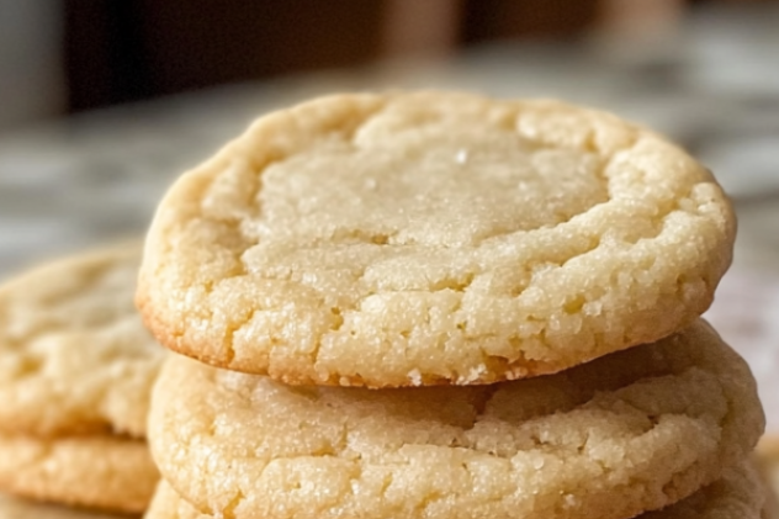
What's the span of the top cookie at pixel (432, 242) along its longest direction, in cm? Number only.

6.5

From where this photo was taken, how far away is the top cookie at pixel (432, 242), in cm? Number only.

29.6

